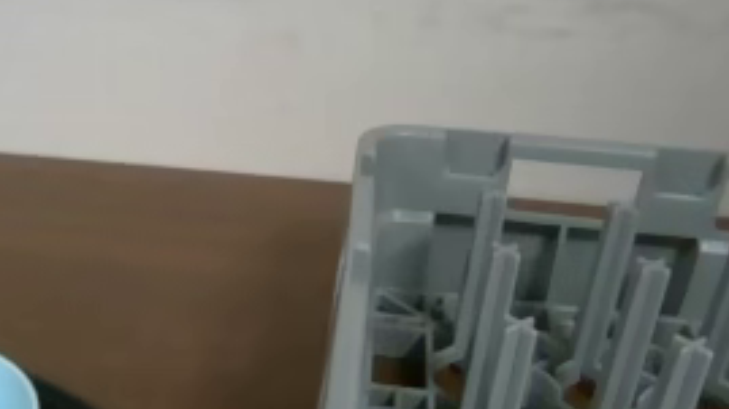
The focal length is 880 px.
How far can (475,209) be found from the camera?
1.472ft

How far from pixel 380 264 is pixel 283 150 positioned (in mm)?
197

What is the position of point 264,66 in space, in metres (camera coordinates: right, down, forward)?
(-0.070, -0.093, 0.604)

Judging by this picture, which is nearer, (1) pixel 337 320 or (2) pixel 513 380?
(1) pixel 337 320

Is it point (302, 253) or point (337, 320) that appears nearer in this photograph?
point (337, 320)

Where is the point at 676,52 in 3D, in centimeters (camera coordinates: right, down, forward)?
(18.9, -9.2, 60.0)

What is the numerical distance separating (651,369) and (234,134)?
1.069ft

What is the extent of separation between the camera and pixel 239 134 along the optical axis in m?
0.62

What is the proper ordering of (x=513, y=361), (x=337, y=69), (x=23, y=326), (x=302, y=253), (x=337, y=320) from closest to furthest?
(x=337, y=320)
(x=513, y=361)
(x=23, y=326)
(x=302, y=253)
(x=337, y=69)

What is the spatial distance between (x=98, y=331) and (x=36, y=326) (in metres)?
0.03

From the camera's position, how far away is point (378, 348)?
426mm

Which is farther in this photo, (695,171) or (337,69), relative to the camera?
(337,69)

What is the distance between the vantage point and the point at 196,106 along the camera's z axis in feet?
2.02

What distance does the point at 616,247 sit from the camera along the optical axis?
447mm

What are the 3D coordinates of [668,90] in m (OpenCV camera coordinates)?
(0.188, -0.070, 0.609)

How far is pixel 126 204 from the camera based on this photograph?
1.876 ft

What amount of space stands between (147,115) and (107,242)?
0.424 ft

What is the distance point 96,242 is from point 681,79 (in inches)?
15.06

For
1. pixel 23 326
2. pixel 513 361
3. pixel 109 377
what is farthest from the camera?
pixel 23 326

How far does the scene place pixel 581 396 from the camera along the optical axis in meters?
0.41

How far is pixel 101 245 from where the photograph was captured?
1.699ft

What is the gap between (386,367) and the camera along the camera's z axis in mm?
420

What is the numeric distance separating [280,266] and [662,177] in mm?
205
